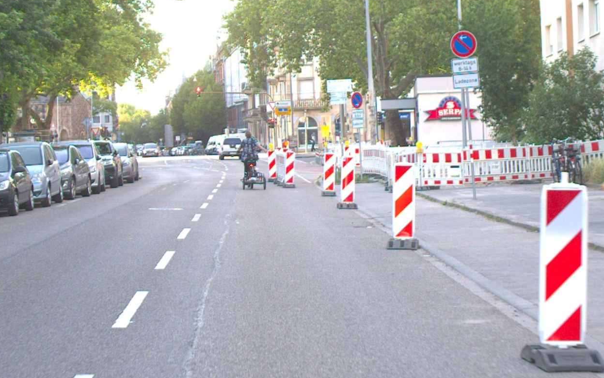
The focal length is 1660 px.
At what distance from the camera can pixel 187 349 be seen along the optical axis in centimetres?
1228

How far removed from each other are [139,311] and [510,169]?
31645 millimetres

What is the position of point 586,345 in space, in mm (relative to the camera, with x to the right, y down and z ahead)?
(1877, 1025, 11032)

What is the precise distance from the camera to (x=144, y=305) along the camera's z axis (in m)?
15.4

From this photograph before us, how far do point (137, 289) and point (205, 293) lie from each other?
0.81 meters

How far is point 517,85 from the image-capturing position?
60.3 m

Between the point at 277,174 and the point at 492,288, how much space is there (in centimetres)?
3444

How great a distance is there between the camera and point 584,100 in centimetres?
4988

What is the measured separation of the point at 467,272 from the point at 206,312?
5272mm

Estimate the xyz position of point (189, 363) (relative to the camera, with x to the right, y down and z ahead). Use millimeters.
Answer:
(-783, 1201, 11562)

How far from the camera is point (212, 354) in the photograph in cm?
1197

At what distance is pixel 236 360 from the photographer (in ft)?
38.4

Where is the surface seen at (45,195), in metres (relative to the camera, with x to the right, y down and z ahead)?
(-5.96, 0.15, 38.50)

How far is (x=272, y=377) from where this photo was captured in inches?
428

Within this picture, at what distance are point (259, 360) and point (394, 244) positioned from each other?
12.9m

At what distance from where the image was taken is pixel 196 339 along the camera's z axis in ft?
41.7

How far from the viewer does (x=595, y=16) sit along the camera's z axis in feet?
204
